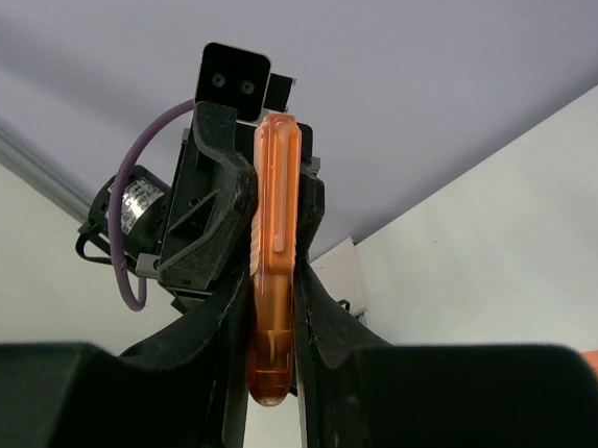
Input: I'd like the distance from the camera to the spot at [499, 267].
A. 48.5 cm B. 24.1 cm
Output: A
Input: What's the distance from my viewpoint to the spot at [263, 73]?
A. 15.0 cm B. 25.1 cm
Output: B
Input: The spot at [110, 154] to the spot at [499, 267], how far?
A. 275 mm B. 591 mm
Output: B
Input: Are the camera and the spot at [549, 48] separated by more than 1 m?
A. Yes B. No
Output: B
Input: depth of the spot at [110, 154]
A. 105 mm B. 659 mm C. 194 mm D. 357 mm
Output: B
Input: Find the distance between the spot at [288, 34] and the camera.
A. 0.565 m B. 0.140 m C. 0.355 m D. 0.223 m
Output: A
